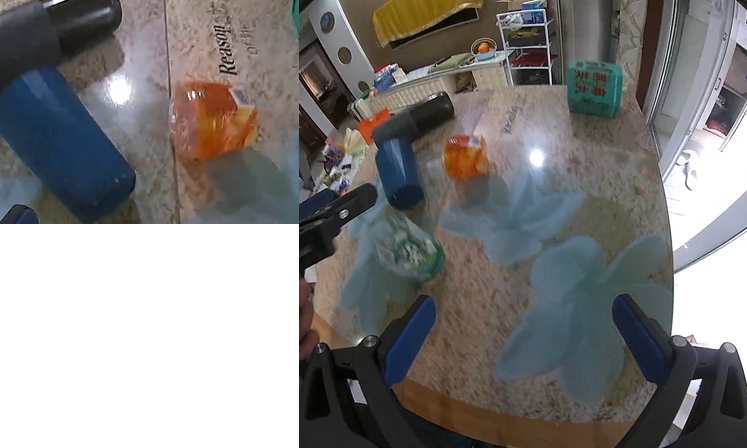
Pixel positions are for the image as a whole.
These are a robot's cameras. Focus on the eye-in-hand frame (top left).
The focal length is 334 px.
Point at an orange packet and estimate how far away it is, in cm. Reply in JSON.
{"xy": [211, 122], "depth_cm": 25.3}
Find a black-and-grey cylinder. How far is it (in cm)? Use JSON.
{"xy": [40, 35], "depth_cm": 29.9}
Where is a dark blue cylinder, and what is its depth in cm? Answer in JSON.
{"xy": [65, 146], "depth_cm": 22.5}
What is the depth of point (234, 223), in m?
0.26
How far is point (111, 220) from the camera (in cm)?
25.6
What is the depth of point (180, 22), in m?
0.42
